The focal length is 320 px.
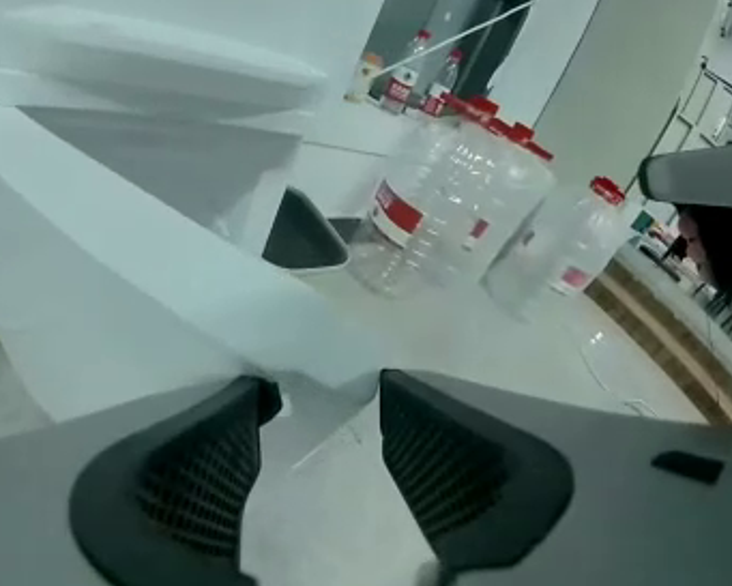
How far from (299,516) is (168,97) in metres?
0.500

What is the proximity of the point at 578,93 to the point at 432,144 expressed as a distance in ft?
2.671

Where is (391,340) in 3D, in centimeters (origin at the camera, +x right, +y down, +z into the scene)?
(5.7, 10.4, 72.9)

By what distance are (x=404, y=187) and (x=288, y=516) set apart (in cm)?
62.5

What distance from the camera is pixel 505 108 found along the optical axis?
114.5cm

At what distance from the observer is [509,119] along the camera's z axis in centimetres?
114.8

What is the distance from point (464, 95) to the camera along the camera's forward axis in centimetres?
124.6

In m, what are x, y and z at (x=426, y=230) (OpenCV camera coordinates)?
(0.134, -0.133, 0.704)

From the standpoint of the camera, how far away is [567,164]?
106.1cm

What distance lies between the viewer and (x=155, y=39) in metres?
0.131

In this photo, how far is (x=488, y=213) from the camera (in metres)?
0.816

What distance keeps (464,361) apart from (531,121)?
0.954 meters

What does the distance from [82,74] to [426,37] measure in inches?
30.75

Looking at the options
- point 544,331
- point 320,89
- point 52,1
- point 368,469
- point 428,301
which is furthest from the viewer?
point 544,331

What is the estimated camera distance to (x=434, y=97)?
0.787m

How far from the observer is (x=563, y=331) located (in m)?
1.161

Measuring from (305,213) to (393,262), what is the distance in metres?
0.258

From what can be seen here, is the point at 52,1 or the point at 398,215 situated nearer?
the point at 52,1

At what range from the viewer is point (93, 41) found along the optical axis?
108 mm

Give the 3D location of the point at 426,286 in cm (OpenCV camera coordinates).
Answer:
(16.9, -1.6, 92.6)

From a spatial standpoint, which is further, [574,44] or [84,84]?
[574,44]

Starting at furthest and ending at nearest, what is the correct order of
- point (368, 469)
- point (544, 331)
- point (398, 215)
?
point (544, 331) → point (398, 215) → point (368, 469)

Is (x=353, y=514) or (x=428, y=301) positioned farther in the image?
(x=428, y=301)
